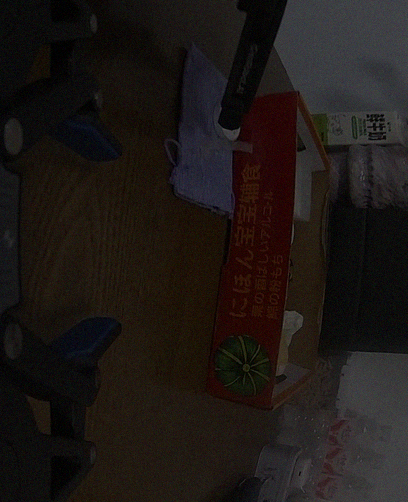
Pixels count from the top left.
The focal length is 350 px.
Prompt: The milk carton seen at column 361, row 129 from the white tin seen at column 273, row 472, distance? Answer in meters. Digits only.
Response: 0.651

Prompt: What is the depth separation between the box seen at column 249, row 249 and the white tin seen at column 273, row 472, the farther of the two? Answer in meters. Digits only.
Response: 0.166

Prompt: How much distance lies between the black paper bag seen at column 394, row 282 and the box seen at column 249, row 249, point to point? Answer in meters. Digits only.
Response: 0.331

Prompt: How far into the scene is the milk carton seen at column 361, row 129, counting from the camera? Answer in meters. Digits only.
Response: 0.609

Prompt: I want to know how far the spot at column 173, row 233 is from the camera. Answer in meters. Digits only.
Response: 0.266

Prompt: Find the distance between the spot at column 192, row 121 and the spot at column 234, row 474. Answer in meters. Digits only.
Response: 0.447

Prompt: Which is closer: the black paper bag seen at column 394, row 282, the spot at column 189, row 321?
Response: spot at column 189, row 321

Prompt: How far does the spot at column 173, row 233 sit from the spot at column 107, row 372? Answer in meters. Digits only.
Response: 0.115

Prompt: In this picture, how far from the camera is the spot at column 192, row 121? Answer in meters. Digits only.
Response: 0.275

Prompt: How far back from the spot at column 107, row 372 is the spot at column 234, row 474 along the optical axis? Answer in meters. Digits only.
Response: 0.208

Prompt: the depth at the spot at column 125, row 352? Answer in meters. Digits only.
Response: 0.223

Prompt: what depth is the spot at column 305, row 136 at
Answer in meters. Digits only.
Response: 0.422

